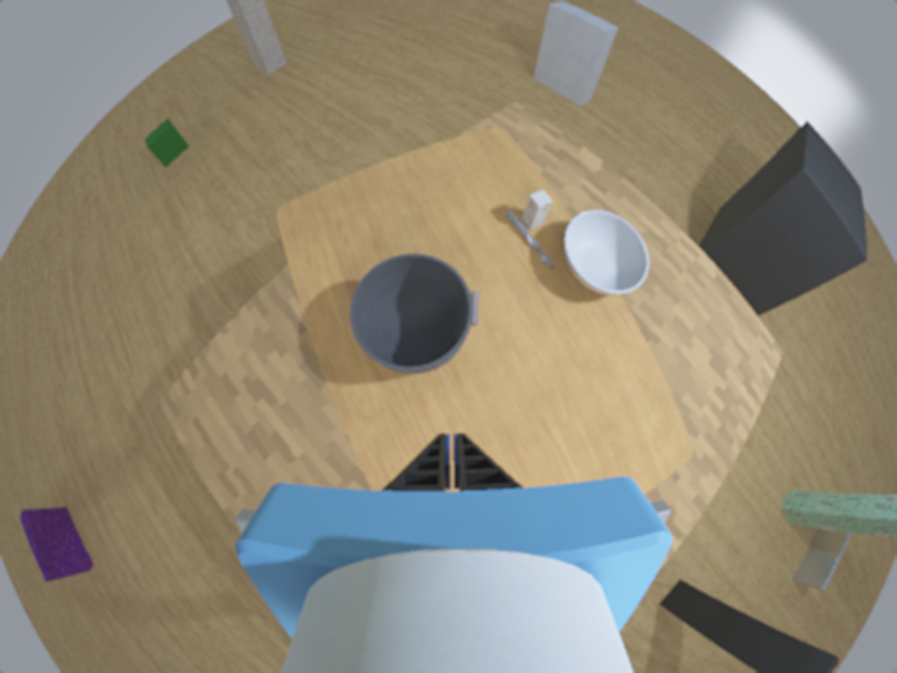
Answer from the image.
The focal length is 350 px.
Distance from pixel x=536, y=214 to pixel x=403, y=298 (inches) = 8.8
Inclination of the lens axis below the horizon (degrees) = 75
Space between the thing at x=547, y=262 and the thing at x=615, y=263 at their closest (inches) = 0.8
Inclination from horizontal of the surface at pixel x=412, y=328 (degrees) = 0
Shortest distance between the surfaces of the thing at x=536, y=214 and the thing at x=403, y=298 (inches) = 6.5
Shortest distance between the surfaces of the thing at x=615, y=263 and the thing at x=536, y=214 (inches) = 1.5
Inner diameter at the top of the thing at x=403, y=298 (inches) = 5.0
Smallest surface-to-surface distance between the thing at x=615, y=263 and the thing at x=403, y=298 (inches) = 6.0
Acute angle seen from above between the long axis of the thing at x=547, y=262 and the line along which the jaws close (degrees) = 58
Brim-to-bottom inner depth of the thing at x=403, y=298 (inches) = 3.5
